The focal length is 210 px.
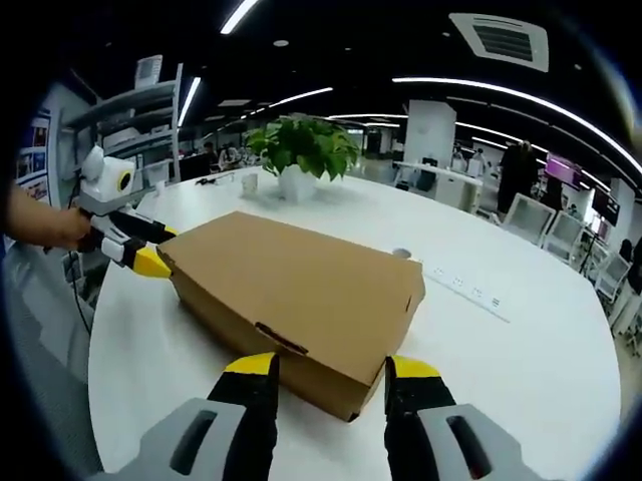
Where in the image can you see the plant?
(301, 149)

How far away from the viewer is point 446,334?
0.238 m

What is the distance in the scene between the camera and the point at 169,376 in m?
0.157

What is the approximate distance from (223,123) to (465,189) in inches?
255.58

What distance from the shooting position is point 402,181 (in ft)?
14.437

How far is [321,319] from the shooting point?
0.130 m

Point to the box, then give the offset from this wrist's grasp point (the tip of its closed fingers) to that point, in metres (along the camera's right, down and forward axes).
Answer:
(290, 281), offset (-0.043, -0.037, 0.037)

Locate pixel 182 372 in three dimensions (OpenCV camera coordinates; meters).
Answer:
(-0.164, 0.127, 0.167)

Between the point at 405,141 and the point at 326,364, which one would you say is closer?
the point at 326,364

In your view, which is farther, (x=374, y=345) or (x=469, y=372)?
(x=469, y=372)

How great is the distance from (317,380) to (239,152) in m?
6.468

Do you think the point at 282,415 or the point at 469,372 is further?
the point at 469,372

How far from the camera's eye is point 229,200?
0.712 meters

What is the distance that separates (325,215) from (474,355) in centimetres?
48.9

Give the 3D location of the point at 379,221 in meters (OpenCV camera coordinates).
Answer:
(0.134, -0.098, 0.565)

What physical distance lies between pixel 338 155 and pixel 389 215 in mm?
242

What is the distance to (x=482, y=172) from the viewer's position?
403.5 cm

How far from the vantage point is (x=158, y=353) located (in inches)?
6.99

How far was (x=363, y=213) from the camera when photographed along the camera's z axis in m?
0.615
